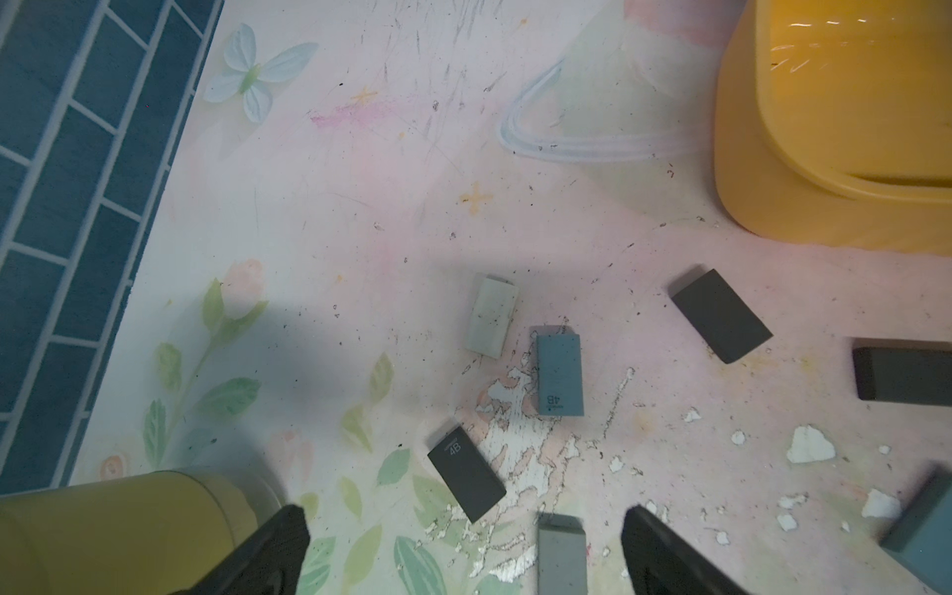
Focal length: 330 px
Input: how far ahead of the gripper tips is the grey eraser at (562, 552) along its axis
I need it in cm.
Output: 4cm.
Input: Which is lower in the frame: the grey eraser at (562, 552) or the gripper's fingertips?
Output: The grey eraser at (562, 552) is lower in the frame.
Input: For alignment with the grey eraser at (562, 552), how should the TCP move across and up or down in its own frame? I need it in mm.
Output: You'd move 49mm to the right and 95mm down.
